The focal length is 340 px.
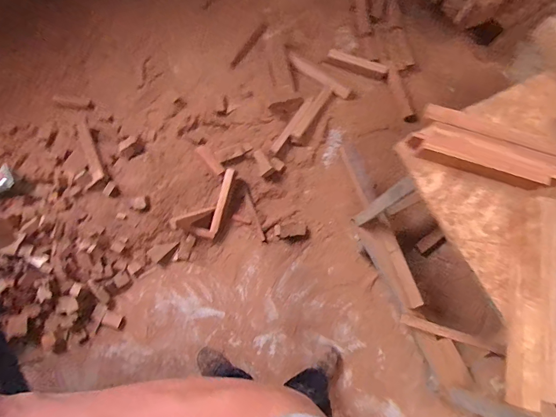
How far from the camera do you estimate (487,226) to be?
0.682m

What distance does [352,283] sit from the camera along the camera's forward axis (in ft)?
4.425

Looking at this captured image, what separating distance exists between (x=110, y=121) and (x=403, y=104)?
128.2 centimetres

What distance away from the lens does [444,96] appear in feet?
5.198

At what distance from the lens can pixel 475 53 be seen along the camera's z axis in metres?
1.614

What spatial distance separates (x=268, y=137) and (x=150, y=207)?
0.553m

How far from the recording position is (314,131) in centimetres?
146.3

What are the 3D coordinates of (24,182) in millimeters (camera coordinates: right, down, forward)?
(-935, -97, 1269)

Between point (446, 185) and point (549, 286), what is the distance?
9.73 inches

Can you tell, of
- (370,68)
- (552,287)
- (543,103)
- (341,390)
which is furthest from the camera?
(370,68)

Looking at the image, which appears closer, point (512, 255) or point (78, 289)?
point (512, 255)

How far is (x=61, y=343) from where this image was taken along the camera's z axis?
1.229 m

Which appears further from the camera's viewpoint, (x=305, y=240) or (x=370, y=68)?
(x=370, y=68)

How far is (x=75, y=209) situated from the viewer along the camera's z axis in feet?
4.217

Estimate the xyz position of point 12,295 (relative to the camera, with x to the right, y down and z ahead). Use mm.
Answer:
(-926, 305, 1196)

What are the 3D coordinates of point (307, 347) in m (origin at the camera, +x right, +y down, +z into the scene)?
(0.112, 0.522, 1.289)

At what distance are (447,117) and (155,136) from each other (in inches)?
43.14

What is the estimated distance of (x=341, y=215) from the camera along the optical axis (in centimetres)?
140.3

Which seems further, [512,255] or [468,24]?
[468,24]

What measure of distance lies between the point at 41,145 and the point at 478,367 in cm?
187.9

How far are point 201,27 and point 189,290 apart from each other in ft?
3.850

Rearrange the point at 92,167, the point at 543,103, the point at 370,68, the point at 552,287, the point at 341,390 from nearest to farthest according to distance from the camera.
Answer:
1. the point at 552,287
2. the point at 543,103
3. the point at 341,390
4. the point at 92,167
5. the point at 370,68

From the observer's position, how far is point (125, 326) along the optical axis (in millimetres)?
1270
